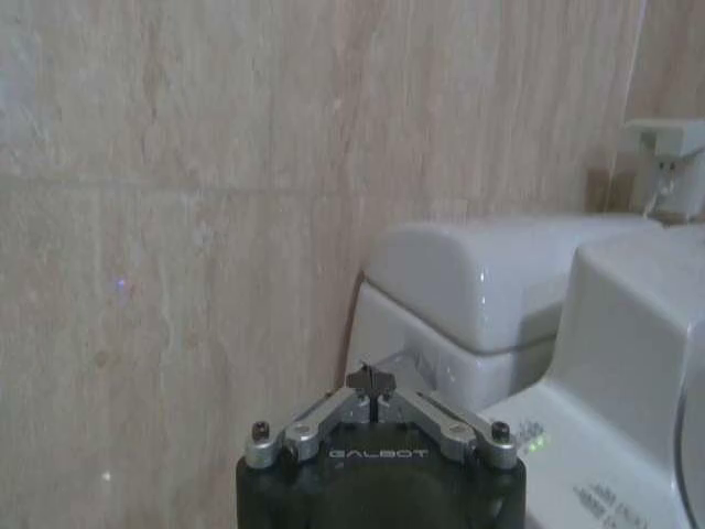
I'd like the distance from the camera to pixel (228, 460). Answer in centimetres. 34.0
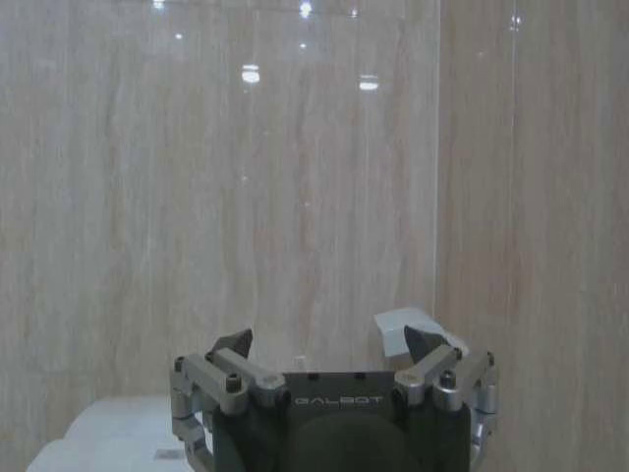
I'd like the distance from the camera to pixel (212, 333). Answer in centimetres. 68.4
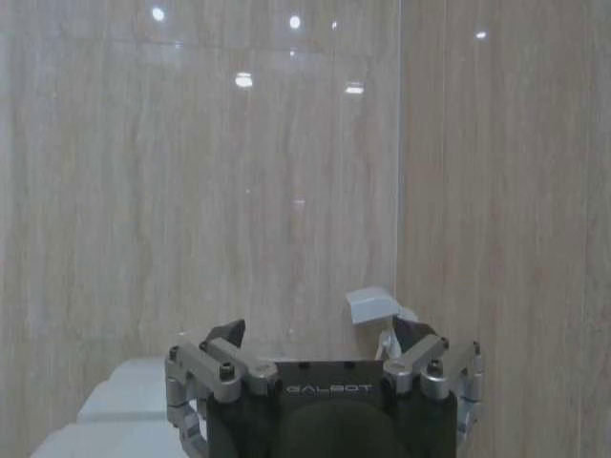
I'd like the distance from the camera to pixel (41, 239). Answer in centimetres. 79.8
